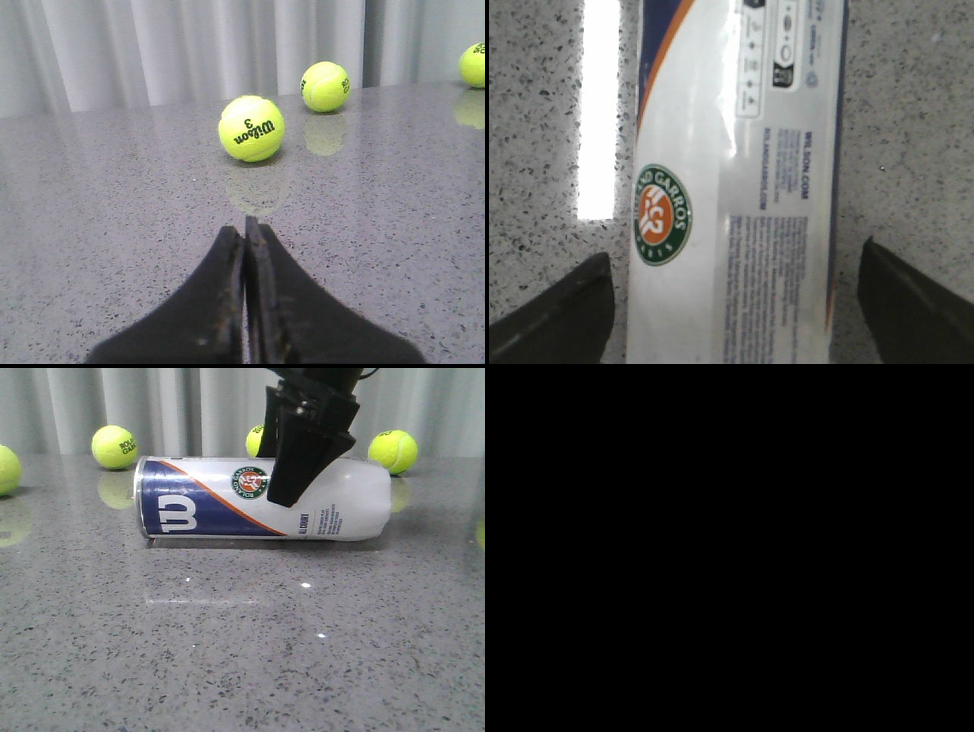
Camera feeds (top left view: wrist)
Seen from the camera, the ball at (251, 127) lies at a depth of 35.9 cm.
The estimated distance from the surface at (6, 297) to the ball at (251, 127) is 23.3 cm.
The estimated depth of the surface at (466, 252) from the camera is 23.1 cm.
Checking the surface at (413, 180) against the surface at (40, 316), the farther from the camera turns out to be the surface at (413, 180).
